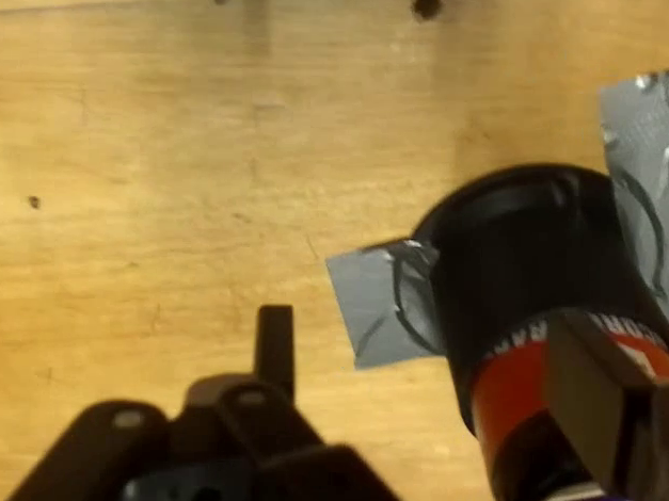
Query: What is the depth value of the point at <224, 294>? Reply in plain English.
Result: That's 34.1 cm.
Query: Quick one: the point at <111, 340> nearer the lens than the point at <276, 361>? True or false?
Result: false
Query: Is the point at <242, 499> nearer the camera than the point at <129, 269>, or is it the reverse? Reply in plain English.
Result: The point at <242, 499> is in front.
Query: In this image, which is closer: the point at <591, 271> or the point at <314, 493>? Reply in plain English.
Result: Going with the point at <314, 493>.
